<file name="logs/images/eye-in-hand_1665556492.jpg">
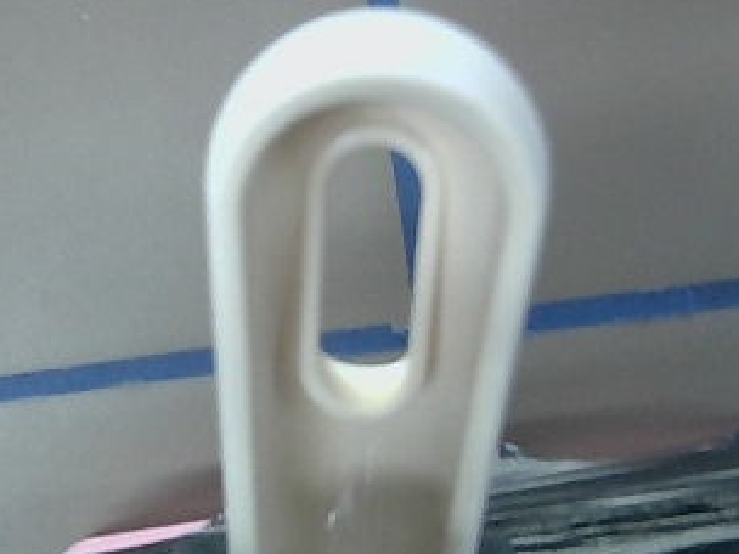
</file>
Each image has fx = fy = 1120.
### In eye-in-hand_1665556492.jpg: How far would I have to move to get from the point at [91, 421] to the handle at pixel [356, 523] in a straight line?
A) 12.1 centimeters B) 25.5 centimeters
B

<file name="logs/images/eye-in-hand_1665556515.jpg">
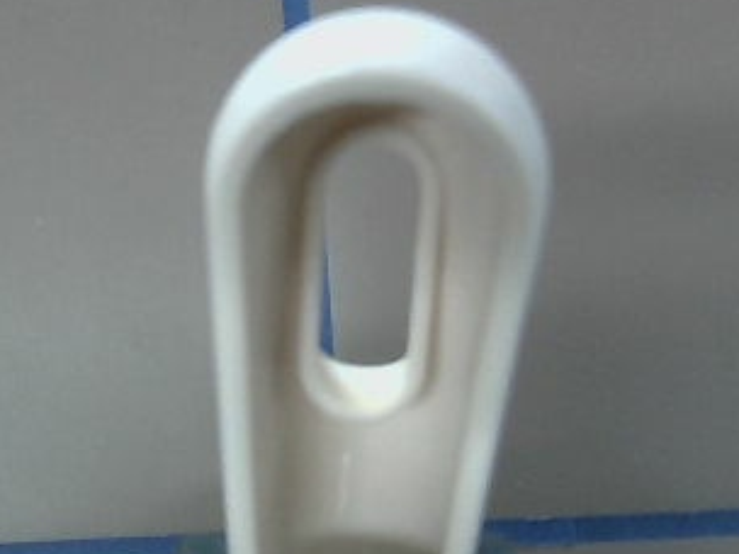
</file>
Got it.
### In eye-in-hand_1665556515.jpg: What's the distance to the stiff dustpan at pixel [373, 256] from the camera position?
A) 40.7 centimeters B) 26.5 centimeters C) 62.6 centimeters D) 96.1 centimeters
A

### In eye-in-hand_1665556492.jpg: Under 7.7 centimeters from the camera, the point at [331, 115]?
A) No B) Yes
A

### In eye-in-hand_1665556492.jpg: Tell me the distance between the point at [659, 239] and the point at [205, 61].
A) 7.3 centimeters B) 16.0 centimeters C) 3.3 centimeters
B

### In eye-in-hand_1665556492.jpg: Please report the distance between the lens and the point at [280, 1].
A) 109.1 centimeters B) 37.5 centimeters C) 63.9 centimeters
B

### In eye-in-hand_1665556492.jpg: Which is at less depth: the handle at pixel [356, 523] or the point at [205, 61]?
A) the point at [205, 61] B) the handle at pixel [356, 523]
B

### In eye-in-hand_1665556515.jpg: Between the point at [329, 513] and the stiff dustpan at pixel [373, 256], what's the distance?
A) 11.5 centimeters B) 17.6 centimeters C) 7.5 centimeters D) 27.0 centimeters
D

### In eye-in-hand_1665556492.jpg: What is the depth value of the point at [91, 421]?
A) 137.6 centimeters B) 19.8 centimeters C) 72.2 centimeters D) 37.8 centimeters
D

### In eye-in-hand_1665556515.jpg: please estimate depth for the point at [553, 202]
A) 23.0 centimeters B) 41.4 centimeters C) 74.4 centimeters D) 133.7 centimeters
B

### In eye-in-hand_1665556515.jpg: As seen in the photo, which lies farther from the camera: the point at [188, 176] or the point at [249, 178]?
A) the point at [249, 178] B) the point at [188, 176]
B

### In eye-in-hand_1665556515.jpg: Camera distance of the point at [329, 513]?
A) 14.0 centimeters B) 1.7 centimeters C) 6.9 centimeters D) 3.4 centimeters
A

